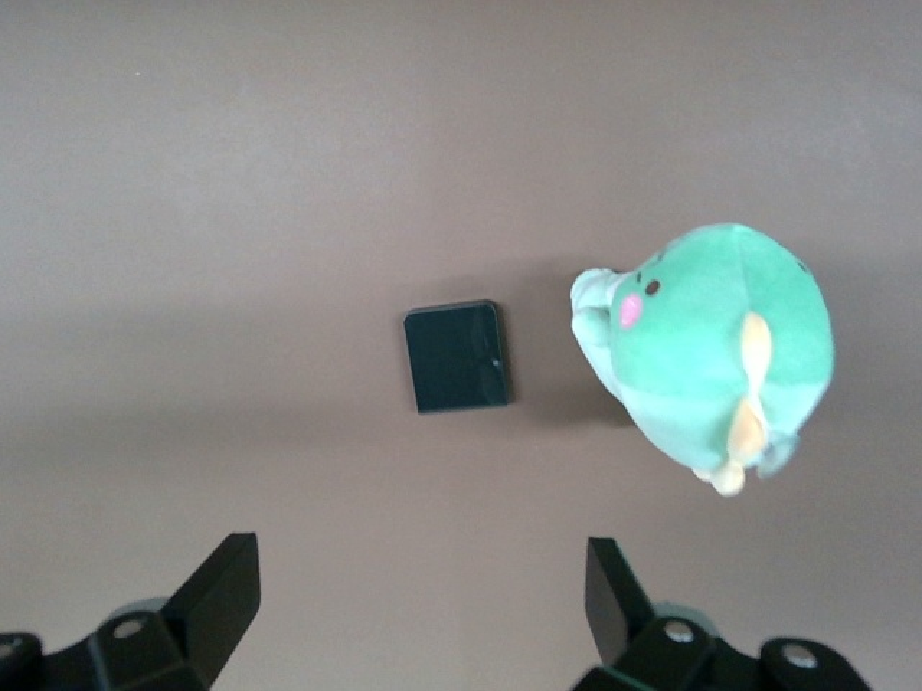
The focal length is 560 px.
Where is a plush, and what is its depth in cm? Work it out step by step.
Pixel: (709, 339)
Edge pixels: (664, 248), (779, 469)
Apparent span = √((779 − 664)² + (469 − 248)²) = 249 px
True span ≈ 11.8 cm
Distance from the camera = focal length × true span / apparent span = 560 × 11.8 / 249 = 26.5 cm
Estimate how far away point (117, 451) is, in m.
0.493
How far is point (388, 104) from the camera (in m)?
0.402
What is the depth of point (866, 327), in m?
0.408
